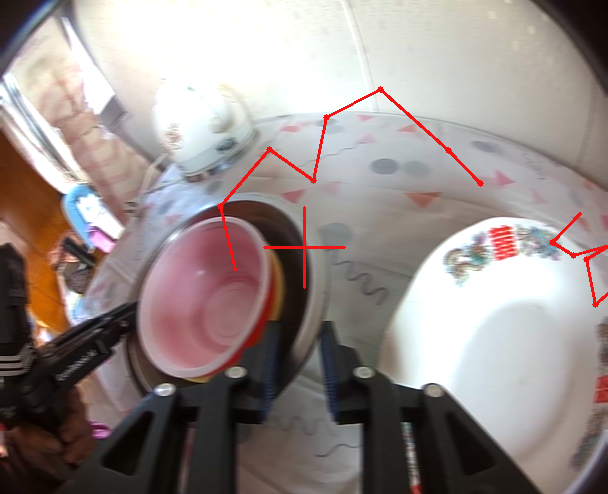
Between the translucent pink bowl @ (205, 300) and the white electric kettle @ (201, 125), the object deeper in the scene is the white electric kettle.
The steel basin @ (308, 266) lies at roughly 0.130 m from the camera.
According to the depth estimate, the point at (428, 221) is 0.174 m from the camera.
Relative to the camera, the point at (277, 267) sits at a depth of 0.136 m.
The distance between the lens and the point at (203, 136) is 0.275 m.
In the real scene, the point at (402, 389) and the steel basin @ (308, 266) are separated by 0.081 m, point to point.
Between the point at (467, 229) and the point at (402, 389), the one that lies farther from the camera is the point at (467, 229).
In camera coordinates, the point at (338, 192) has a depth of 0.221 m.
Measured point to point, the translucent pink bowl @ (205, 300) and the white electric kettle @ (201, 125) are 0.244 m apart.
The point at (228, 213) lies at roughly 0.182 m from the camera.
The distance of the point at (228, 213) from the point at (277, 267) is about 0.078 m.
